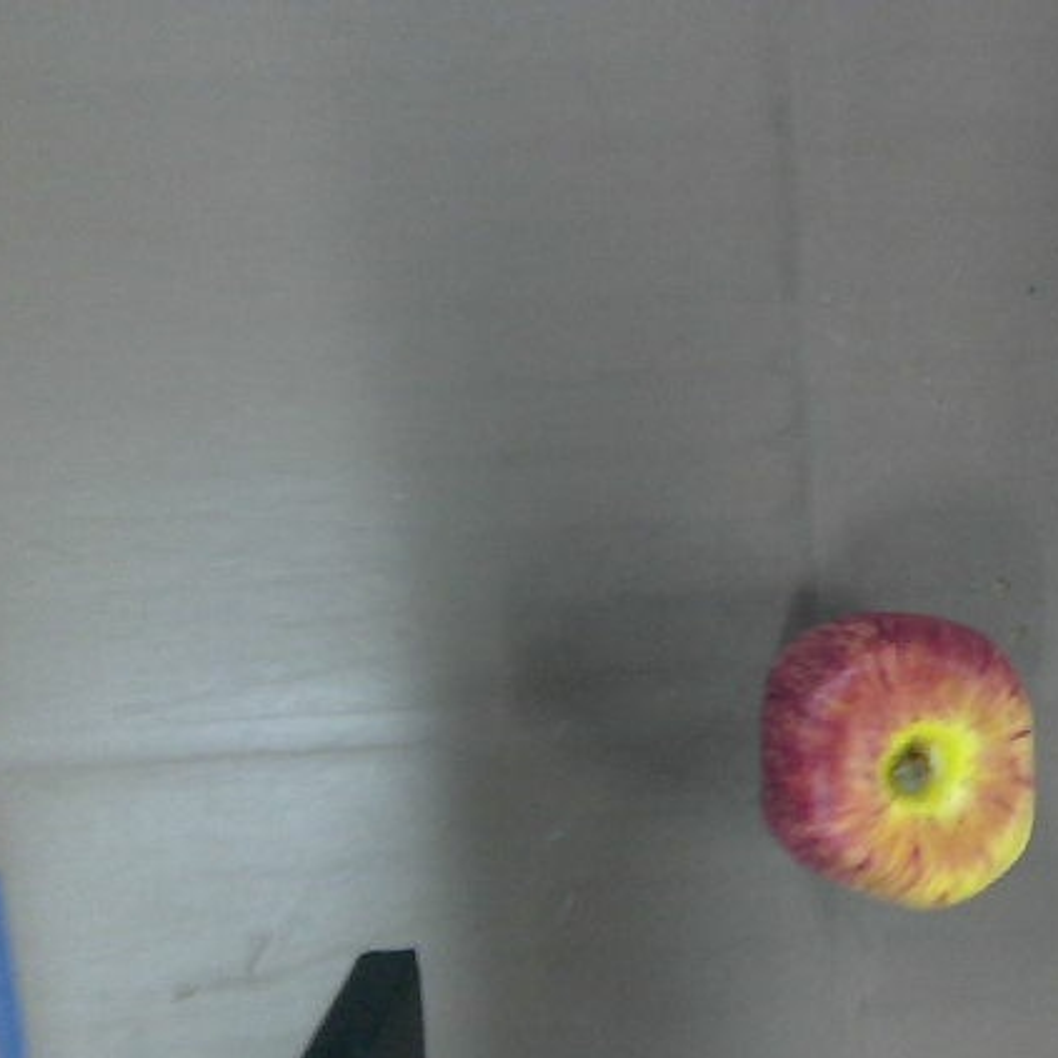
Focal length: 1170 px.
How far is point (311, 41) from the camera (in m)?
0.275
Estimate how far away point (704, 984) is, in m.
0.313
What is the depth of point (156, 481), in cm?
29.0
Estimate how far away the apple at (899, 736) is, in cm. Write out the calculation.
Physical span ≈ 6.1 cm
Endpoints: (899, 614), (899, 901)
Apparent span = 901 − 614 = 287 px
Depth = focal length × physical span ÷ apparent span = 1170 × 6.1 ÷ 287 = 24.9 cm
